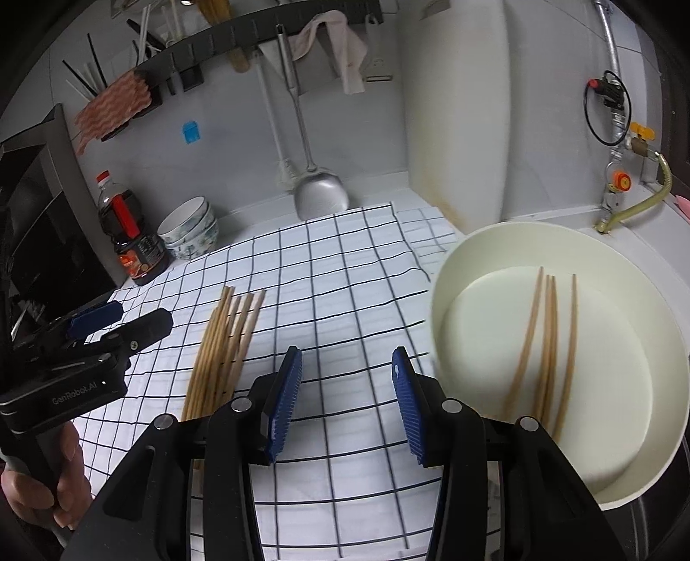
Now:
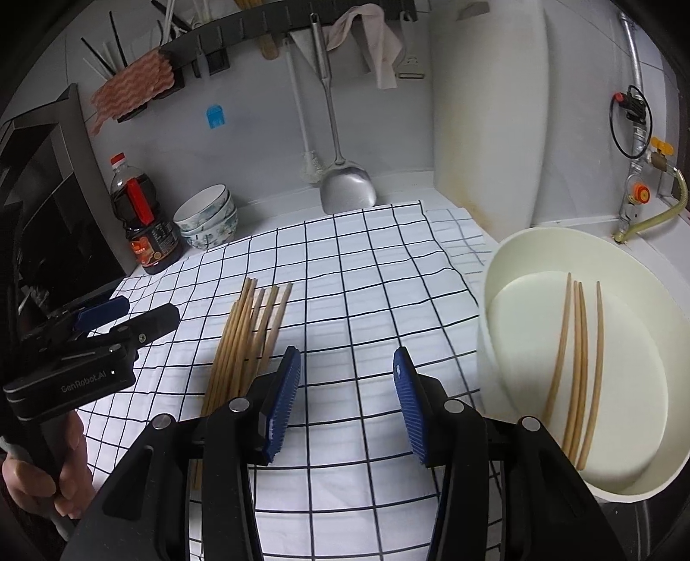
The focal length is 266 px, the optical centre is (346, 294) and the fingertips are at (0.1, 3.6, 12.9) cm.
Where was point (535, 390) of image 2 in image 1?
[496, 389]
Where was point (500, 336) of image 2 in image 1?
[461, 335]
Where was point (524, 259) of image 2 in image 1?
[491, 254]
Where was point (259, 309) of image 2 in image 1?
[235, 315]
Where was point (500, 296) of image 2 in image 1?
[464, 293]
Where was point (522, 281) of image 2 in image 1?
[489, 277]
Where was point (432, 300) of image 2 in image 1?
[397, 301]
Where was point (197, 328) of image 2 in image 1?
[180, 335]
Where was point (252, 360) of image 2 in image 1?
[227, 364]
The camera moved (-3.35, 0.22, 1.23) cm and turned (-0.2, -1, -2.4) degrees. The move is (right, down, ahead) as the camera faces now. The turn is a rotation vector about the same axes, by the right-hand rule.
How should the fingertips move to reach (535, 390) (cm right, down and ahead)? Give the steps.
Same point in image 1: (496, 389)
Lens distortion: too large to triangulate
Depth ≈ 16.7 cm
Right of the camera ≈ 15.6 cm
Down from the camera ≈ 7.9 cm
From the fingertips = (right, down, depth) - fingertips = (15.6, 7.9, 16.7) - (0.1, 3.6, 12.9) = (15.5, 4.3, 3.8) cm
Between the fingers? no
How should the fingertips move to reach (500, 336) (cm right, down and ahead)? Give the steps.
Same point in image 1: (461, 335)
Lens distortion: too large to triangulate
Depth ≈ 21.3 cm
Right of the camera ≈ 14.1 cm
Down from the camera ≈ 3.9 cm
From the fingertips = (right, down, depth) - fingertips = (14.1, 3.9, 21.3) - (0.1, 3.6, 12.9) = (14.0, 0.3, 8.4) cm
Between the fingers? no
